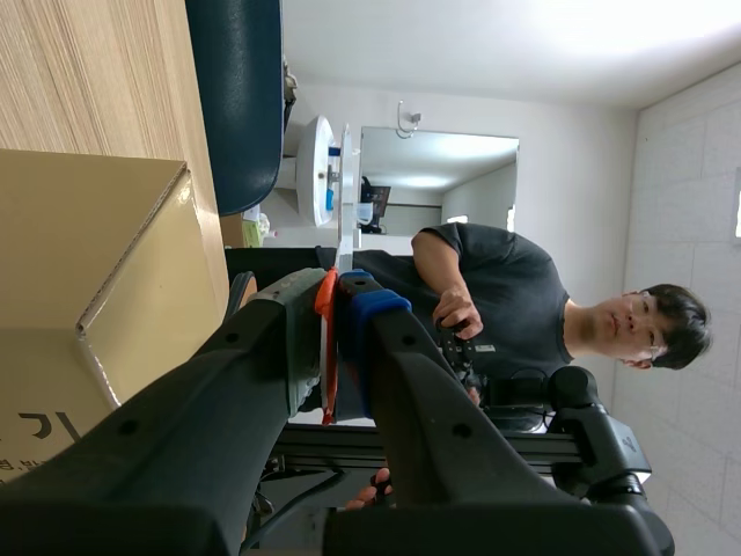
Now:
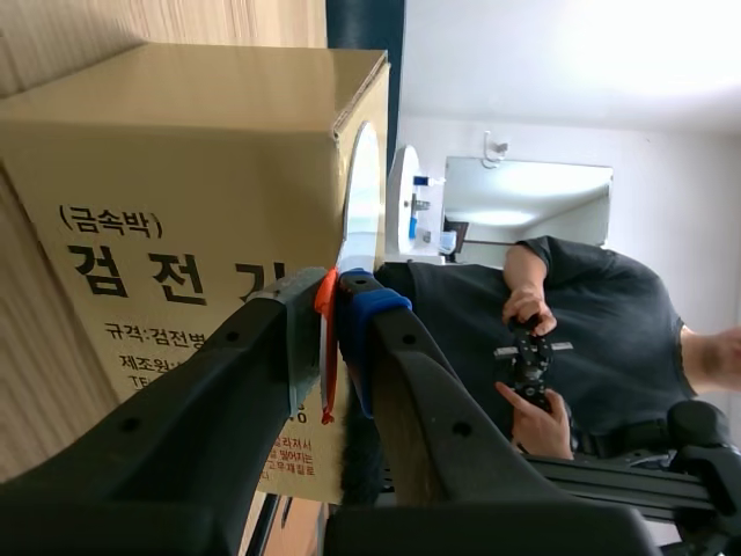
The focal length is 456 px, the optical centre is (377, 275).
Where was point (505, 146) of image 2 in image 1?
[418, 116]
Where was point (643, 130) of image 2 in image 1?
[546, 101]
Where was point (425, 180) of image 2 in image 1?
[340, 151]
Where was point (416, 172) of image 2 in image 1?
[330, 143]
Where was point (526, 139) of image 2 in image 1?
[439, 109]
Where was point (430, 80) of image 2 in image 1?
[340, 48]
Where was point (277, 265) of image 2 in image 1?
[52, 418]
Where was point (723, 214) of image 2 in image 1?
[614, 182]
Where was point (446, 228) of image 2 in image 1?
[365, 197]
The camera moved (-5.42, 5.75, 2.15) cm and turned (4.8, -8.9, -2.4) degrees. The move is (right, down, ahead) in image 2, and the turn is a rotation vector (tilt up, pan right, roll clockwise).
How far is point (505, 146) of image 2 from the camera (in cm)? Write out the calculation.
Match in image 1: (418, 116)
Lens distortion: small
Corrected for the turn = (418, 116) rotated by (-4.8, 8.9, 2.4) degrees = (495, 157)
Disparity in y = 157 - 146 = 11 px
Pixels from centre = 157 - 275 = -118 px
Depth = (focal length * move down - pixels from centre * move ahead) / disparity = (456 * 5.75 - (-118) * 2.15) / 11 = (2622 - (-253.7)) / 11 = 2875.7 / 11 = 261.4 cm
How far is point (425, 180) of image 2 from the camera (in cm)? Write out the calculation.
Match in image 1: (340, 151)
Lens distortion: small
Corrected for the turn = (340, 151) rotated by (-4.8, 8.9, 2.4) degrees = (415, 191)
Disparity in y = 191 - 180 = 11 px
Pixels from centre = 191 - 275 = -84 px
Depth = (focal length * move down - pixels from centre * move ahead) / disparity = (456 * 5.75 - (-84) * 2.15) / 11 = (2622 - (-180.6)) / 11 = 2802.6 / 11 = 254.8 cm
